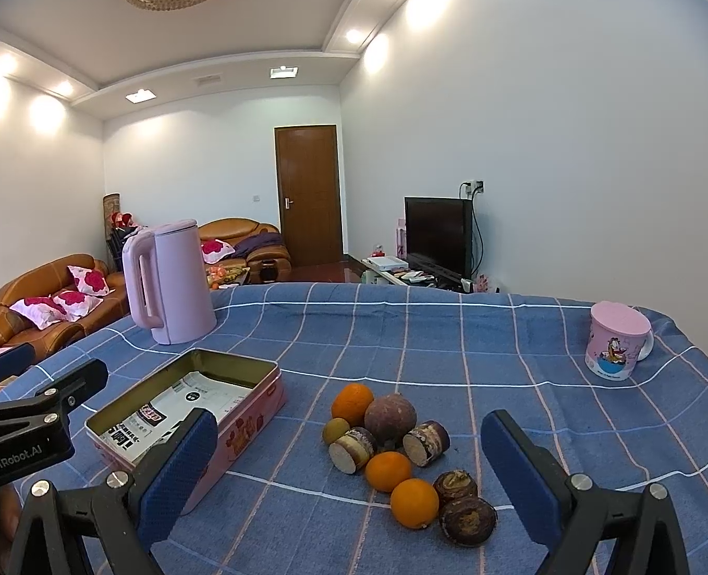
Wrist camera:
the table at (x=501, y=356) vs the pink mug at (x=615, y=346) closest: pink mug
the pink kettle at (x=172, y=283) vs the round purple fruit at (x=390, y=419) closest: round purple fruit
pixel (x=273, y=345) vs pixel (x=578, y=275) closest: pixel (x=273, y=345)
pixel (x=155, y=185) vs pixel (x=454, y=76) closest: pixel (x=454, y=76)
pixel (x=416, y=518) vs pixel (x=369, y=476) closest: pixel (x=416, y=518)
